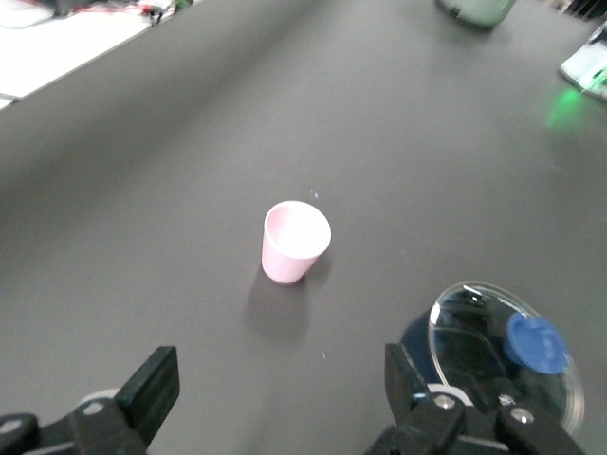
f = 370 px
Q1. Switching this landscape shot to portrait by rotating it 90 degrees to the right, is the cup above or below the saucepan?
A1. above

Q2. If a vertical line swept across the image from left to right, which would it hit last: the saucepan or the cup?
A2. the saucepan

